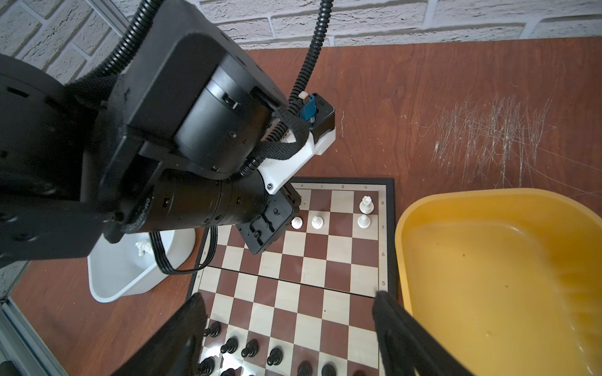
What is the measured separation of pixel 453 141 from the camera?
303 millimetres

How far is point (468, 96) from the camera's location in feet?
1.059

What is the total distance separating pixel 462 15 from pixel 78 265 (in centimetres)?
84.1

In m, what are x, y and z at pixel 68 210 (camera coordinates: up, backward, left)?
(-0.010, -0.086, 0.089)

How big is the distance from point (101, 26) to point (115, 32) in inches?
1.33

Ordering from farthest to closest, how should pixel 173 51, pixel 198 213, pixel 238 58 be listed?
pixel 198 213, pixel 238 58, pixel 173 51

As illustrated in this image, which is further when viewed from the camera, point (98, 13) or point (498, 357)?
point (98, 13)

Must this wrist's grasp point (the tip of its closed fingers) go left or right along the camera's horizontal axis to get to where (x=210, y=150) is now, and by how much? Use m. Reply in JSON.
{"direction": "left", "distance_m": 0.038}

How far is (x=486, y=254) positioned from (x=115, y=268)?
547 millimetres

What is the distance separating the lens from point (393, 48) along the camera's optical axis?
40.4 cm

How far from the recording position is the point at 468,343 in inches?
8.55

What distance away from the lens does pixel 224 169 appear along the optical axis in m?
0.118

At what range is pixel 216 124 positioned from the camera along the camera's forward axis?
0.325 feet

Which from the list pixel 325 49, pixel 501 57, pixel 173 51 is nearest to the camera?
pixel 173 51

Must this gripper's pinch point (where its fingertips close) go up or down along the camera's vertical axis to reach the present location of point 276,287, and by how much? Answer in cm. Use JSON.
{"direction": "down", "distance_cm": 8.2}

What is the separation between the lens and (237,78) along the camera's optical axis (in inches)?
3.65

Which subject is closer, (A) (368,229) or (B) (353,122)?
(A) (368,229)

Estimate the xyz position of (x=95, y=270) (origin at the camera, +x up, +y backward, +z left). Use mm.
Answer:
(-132, -340, 310)

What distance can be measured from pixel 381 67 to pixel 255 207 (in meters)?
0.365

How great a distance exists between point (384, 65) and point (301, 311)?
41.3 centimetres

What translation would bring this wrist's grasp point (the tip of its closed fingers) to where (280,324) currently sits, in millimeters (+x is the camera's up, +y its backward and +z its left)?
(-117, -174, 9)

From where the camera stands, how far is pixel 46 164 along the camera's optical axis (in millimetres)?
86

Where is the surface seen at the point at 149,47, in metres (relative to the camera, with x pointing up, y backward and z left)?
(0.054, -0.090, 0.059)

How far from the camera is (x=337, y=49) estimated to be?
0.450 metres

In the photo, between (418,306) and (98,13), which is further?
(98,13)

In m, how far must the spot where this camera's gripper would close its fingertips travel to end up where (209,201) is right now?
0.087

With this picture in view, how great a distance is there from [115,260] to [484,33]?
732 millimetres
